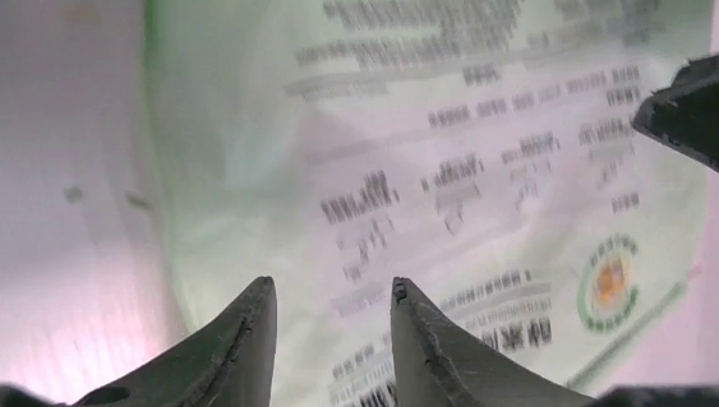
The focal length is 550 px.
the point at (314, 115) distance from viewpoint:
18.9 centimeters
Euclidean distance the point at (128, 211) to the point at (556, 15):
18.1 centimeters
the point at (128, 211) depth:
16.3 centimeters
